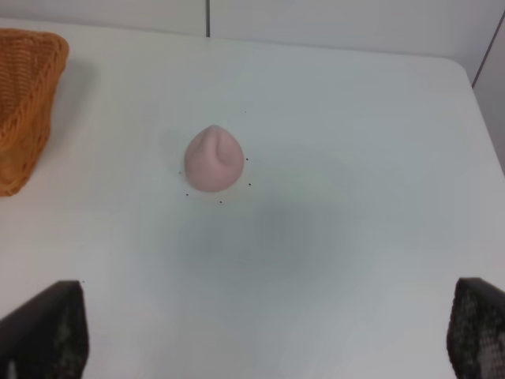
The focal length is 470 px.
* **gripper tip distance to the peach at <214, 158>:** 36.3 cm.
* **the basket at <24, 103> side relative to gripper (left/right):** Left.
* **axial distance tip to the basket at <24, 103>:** 34.9 cm.
